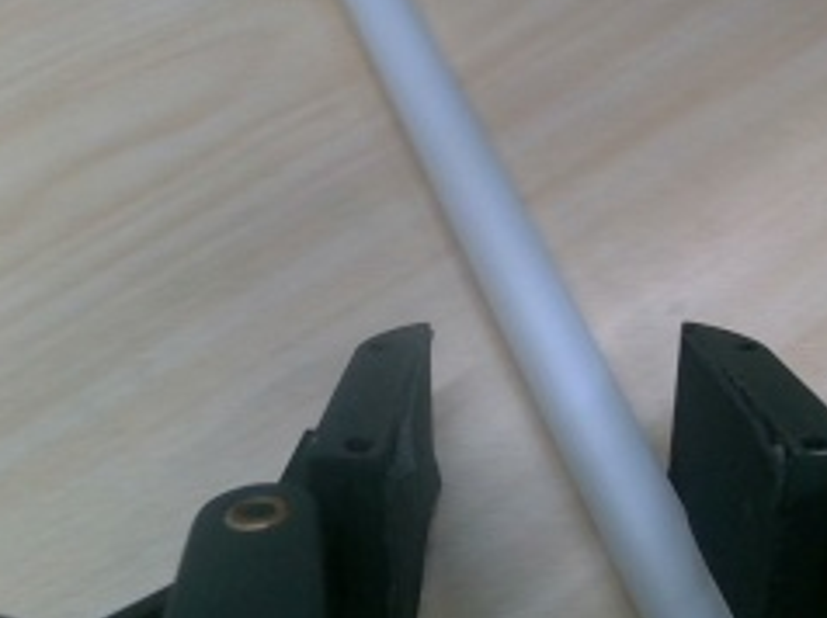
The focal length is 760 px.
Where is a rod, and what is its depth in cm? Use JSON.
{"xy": [529, 296], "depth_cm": 12.5}
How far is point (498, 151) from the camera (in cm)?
14.0
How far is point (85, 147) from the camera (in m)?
0.139
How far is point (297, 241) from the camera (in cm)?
13.2
